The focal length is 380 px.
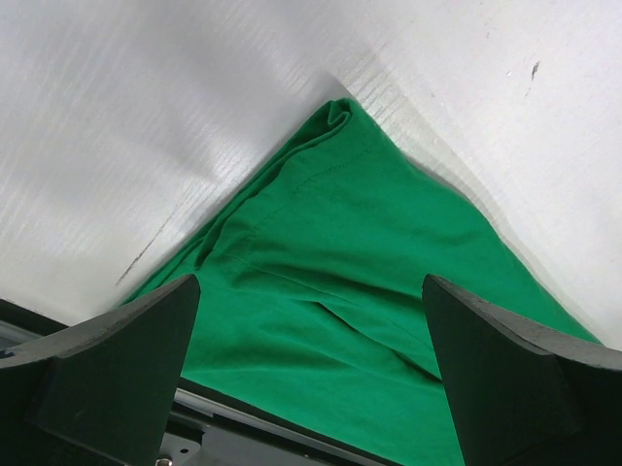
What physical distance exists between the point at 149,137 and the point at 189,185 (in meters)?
0.03

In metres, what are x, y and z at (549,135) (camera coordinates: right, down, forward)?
(0.129, -0.056, 0.192)

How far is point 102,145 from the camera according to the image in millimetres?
168

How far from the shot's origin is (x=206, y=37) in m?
0.15

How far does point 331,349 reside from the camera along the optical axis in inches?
9.64

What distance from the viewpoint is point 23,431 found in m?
0.06

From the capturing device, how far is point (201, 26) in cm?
14.8

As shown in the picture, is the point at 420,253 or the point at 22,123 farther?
the point at 420,253

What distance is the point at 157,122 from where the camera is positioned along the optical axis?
0.17 m

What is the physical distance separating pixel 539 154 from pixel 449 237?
6.5 cm

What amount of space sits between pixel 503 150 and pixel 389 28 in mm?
89

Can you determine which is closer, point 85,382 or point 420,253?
point 85,382

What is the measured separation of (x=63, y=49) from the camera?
0.481 ft

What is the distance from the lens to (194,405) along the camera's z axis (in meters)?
0.29

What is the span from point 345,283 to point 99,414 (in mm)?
151

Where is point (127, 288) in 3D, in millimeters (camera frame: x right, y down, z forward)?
(-100, 27, 214)

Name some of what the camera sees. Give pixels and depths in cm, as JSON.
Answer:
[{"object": "green shirt", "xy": [369, 291], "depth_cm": 22.1}]

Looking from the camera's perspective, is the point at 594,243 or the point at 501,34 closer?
the point at 501,34
